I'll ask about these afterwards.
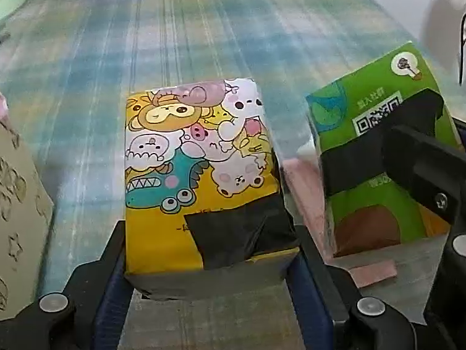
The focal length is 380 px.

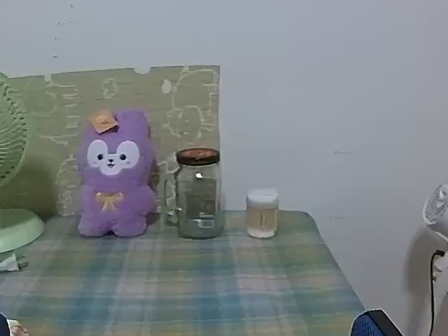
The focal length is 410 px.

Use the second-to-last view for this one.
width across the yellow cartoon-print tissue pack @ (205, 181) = 0.047 m.
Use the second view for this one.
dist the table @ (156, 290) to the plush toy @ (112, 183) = 0.217 m.
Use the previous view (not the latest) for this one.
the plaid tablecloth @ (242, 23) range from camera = 0.400 m.
